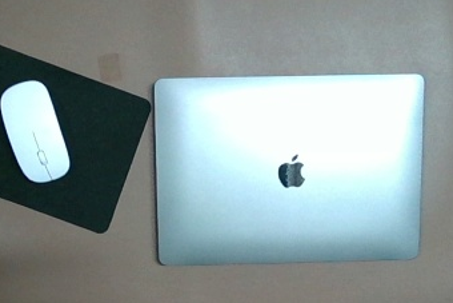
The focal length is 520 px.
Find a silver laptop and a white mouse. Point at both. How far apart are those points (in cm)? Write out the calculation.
Silver laptop: pixel (281, 168), depth ~ 58.6 cm
White mouse: pixel (29, 118), depth ~ 56.4 cm
Gap in the image plane ~ 28.5 cm
Depth gap = 58.6 - 56.4 = 2.2 cm
Distance = sqrt(gap in the image plane**2 + depth gap**2) = sqrt(28.5**2 + 2.2**2) = 28.6 cm
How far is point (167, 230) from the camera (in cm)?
59.5
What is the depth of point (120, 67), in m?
0.580
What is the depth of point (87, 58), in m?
0.578
